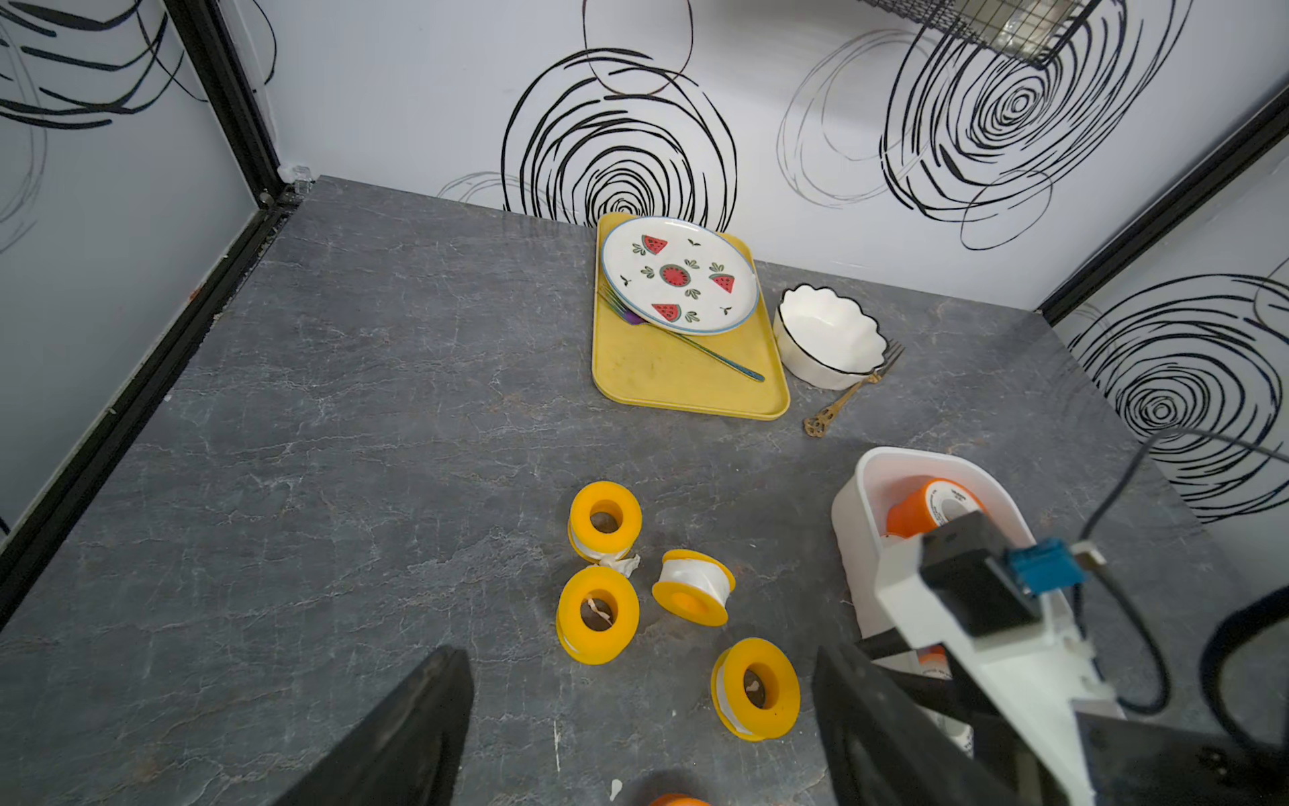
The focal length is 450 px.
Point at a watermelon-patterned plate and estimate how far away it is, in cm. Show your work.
Position in the image: (682, 278)
Endpoints: (602, 250), (757, 302)
Size in the image = √((757 - 602)² + (302 - 250)²) = 163 px
Physical size ≈ 20.5 cm
Depth = focal length · physical size / size in the image = 450 · 20.5 / 163 = 56.6 cm
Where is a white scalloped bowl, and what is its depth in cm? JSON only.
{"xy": [830, 340], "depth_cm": 57.7}
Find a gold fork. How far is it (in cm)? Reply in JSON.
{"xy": [816, 424], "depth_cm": 50.0}
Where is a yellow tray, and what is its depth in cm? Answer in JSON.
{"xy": [646, 371], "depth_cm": 48.6}
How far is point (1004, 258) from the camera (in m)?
0.720
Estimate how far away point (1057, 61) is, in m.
0.531
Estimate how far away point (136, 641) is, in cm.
27.4
